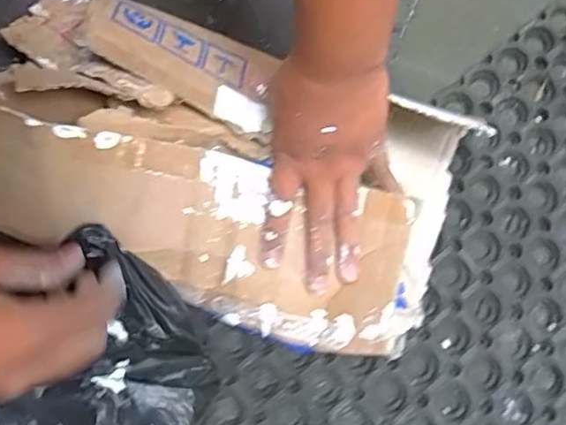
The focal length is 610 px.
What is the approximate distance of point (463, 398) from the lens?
50.6 centimetres

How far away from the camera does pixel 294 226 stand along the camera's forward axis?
1.531ft

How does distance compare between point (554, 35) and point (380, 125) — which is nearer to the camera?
point (380, 125)

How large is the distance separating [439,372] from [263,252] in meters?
0.178

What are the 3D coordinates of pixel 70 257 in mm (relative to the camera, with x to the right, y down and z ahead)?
(-129, 27, 364)

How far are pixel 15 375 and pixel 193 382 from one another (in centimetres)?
15.2

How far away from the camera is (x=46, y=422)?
1.381ft

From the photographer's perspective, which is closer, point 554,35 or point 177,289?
point 177,289

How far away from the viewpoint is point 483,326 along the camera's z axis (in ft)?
1.719

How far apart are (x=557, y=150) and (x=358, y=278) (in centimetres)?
23.5

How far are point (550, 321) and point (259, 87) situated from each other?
12.17 inches

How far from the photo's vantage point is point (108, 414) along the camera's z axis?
0.411 metres

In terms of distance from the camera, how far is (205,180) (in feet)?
1.477

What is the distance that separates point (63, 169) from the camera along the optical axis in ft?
1.310

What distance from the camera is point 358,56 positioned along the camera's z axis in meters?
0.368

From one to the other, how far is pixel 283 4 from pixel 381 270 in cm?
27.5

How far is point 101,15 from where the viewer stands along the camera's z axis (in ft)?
1.494

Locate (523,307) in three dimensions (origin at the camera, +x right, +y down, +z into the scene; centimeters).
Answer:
(19.8, 7.8, 53.2)

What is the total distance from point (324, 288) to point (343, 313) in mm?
23

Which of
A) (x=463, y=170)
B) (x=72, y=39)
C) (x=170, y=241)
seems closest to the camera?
(x=170, y=241)

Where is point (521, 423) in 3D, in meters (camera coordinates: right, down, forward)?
(0.186, 0.165, 0.508)

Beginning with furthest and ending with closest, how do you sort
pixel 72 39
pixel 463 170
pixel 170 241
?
pixel 463 170 → pixel 72 39 → pixel 170 241
